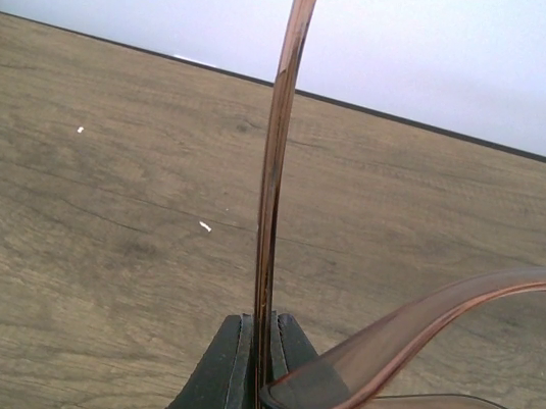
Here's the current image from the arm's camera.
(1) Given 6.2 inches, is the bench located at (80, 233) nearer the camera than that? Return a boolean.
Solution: False
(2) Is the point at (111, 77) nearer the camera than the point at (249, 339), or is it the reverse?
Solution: The point at (249, 339).
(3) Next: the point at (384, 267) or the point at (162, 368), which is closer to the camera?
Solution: The point at (162, 368).
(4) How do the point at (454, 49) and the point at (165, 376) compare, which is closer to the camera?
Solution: The point at (165, 376).
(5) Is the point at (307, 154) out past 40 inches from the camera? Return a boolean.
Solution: False
